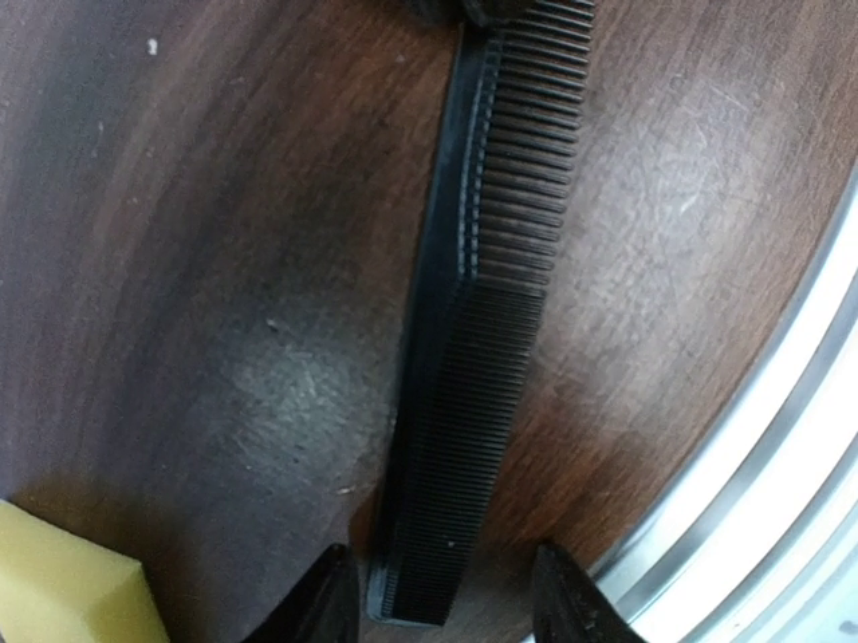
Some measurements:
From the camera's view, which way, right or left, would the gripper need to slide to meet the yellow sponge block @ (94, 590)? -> Left.
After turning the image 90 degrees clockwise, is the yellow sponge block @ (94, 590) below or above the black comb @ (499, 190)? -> Above.
